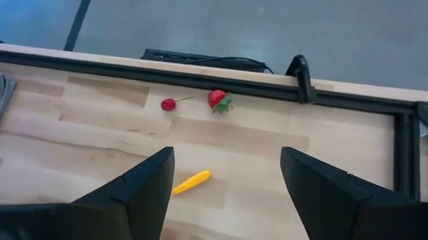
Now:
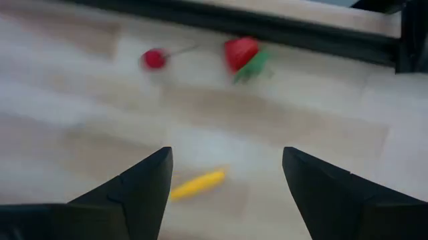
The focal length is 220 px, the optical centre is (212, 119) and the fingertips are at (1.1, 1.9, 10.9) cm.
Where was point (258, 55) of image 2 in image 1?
[225, 98]
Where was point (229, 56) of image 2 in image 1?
[209, 100]
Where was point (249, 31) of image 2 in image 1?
[221, 87]
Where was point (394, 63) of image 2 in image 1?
[298, 99]
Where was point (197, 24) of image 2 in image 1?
[192, 85]
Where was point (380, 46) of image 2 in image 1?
[290, 91]
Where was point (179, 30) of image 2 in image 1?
[182, 89]
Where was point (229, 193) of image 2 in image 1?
[214, 189]
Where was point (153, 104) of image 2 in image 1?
[165, 131]
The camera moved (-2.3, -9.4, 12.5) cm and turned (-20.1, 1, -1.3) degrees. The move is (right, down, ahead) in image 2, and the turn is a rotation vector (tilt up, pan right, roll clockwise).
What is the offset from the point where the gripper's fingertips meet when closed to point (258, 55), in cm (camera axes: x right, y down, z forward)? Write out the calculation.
In image 1: (225, 98)
Lens distortion: small
Without the rotation = (225, 98) rotated by (20.1, -1, 1.3) degrees = (224, 14)
Parallax in y = 14 − 55 = -41 px
Pixels from centre = 14 − 119 = -105 px
Depth = (focal length × move down − pixels from centre × move ahead) ÷ parallax = (220 × (-9.4) − (-105) × 12.5) ÷ (-41) = (-2068 − (-1312.5)) ÷ (-41) = -755.5 ÷ (-41) = 18.4 cm
Right of the camera = (x − centre x) × depth ÷ focal length = (258 − 212) × 18.4 ÷ 220 = 3.8 cm
Down from the camera = (y − centre y) × depth ÷ focal length = (55 − 119) × 18.4 ÷ 220 = -5.4 cm
From the fingertips = (right, down, depth) − fingertips = (3.8, -5.4, 18.4) − (1.1, 1.9, 10.9) = (2.7, -7.3, 7.5) cm
If I closed now, would that point be between the fingertips? no
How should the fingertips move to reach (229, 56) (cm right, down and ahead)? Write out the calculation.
In image 1: (209, 100)
Lens distortion: small
Without the rotation = (209, 100) rotated by (20.1, -1, 1.3) degrees = (206, 16)
Parallax in y = 16 − 56 = -40 px
Pixels from centre = 16 − 119 = -103 px
Depth = (focal length × move down − pixels from centre × move ahead) ÷ parallax = (220 × (-9.4) − (-103) × 12.5) ÷ (-40) = (-2068 − (-1287.5)) ÷ (-40) = -780.5 ÷ (-40) = 19.5 cm
Right of the camera ≈ 1.4 cm
Down from the camera ≈ -5.7 cm
From the fingertips = (right, down, depth) − fingertips = (1.4, -5.7, 19.5) − (1.1, 1.9, 10.9) = (0.3, -7.6, 8.6) cm
If I closed now, would that point be between the fingertips? no
